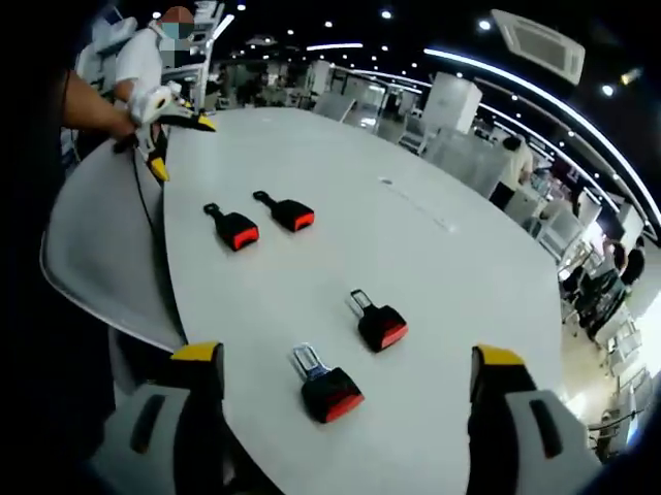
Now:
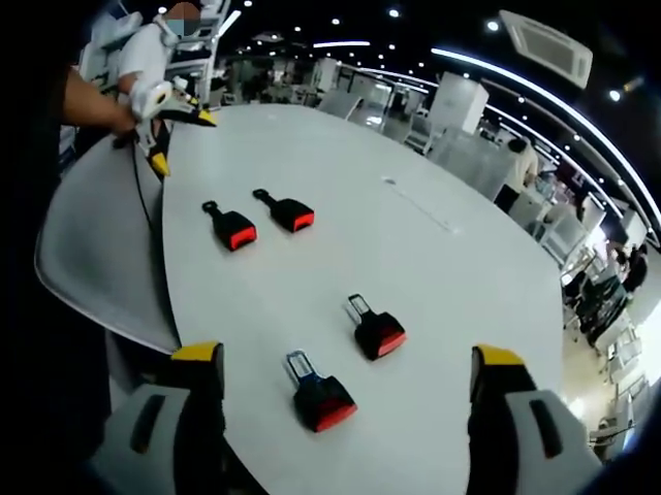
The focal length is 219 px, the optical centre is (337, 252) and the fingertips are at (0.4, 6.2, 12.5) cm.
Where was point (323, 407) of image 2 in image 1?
[330, 398]
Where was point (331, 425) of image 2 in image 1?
[339, 415]
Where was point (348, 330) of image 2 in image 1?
[351, 324]
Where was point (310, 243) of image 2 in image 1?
[311, 242]
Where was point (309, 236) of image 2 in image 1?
[309, 235]
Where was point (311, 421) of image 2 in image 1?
[319, 412]
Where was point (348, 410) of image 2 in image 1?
[355, 400]
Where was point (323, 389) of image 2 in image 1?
[330, 380]
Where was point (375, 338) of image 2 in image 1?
[378, 331]
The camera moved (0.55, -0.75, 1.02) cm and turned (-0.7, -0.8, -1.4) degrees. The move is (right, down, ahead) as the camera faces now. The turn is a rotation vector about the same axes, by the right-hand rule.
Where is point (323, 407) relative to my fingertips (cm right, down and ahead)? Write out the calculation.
Same point in image 1: (330, 398)
Lens distortion: too large to triangulate
Depth by eye ~ 15.9 cm
Right of the camera ~ -1.2 cm
Down from the camera ~ 13.7 cm
Offset = (right, down, depth) - fingertips = (-1.2, 13.7, 15.9) - (0.4, 6.2, 12.5) = (-1.6, 7.5, 3.4) cm
Between the fingers? no
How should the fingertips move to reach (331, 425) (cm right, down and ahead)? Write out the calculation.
Same point in image 1: (339, 415)
Lens distortion: too large to triangulate
Depth by eye ~ 15.5 cm
Right of the camera ~ -0.6 cm
Down from the camera ~ 15.9 cm
Offset = (right, down, depth) - fingertips = (-0.6, 15.9, 15.5) - (0.4, 6.2, 12.5) = (-1.0, 9.7, 3.0) cm
Between the fingers? no
